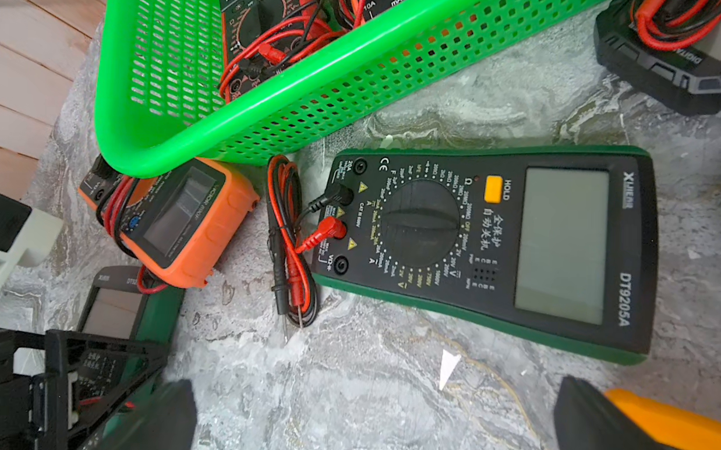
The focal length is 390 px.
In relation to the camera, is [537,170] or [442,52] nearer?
[537,170]

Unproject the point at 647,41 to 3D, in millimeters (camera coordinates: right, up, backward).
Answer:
(123, 74, -154)

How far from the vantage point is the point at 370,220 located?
225mm

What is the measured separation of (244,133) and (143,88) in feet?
0.316

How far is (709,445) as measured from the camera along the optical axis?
13.6 cm

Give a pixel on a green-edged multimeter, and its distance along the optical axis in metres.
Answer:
(483, 249), 0.191 metres

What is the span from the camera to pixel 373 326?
0.242 meters

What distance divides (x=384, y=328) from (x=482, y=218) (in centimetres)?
8.8

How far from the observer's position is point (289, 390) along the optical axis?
0.859 ft

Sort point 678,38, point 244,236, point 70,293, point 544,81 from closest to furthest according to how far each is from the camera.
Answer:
point 678,38 < point 544,81 < point 244,236 < point 70,293

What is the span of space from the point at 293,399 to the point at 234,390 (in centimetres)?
5.1

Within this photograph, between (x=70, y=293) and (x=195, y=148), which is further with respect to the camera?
(x=70, y=293)

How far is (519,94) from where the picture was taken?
22.3 cm

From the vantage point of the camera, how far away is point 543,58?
219 millimetres

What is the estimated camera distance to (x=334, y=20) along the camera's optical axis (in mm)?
274

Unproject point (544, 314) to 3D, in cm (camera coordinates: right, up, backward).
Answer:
(8.2, -3.6, -17.3)

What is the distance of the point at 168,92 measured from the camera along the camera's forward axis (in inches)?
11.38

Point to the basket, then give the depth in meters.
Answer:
(386, 37), 0.159 meters

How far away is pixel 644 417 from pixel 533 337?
45mm
